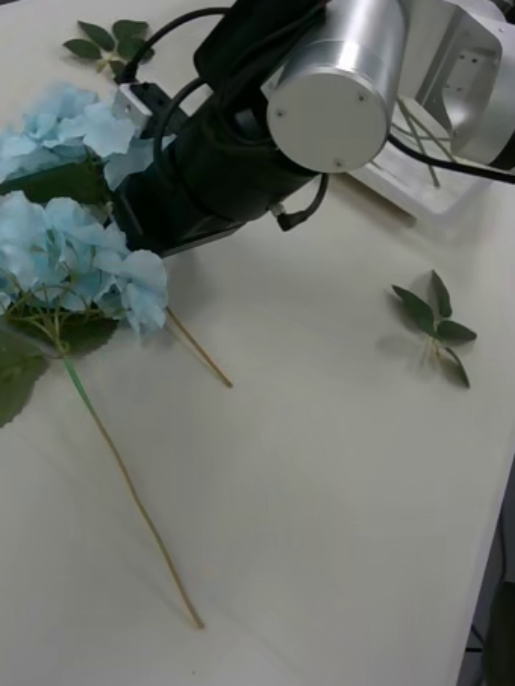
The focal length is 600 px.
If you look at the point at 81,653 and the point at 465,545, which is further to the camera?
the point at 465,545

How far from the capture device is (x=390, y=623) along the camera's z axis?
1.438 feet

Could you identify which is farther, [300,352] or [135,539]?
[300,352]

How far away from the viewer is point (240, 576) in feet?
1.343

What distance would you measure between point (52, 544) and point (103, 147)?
285 mm

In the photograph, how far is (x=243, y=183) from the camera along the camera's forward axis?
0.375 m

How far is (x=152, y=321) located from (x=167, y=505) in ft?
0.465

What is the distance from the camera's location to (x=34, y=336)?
0.433 metres

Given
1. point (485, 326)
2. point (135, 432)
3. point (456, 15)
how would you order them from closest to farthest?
1. point (456, 15)
2. point (135, 432)
3. point (485, 326)

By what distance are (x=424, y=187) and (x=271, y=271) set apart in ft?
1.012

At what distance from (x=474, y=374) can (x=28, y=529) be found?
45.6 cm

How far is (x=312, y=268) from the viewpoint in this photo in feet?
2.004

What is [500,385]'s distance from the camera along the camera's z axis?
63.5cm

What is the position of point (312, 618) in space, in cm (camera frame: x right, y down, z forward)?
(3.7, 18.7, 41.6)

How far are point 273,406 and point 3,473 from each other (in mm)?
214

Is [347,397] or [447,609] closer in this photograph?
[447,609]

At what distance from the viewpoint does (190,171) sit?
39.0 cm

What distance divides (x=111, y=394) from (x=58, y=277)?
0.094 meters

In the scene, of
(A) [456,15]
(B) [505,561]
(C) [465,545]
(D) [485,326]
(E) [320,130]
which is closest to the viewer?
(E) [320,130]

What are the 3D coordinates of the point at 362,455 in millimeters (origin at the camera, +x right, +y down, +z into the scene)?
(87, 93, 508)

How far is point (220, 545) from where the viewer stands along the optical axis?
41.4 cm

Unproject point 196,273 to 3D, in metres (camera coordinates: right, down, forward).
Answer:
(-0.056, -0.064, 0.540)

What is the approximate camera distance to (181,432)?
0.447 meters
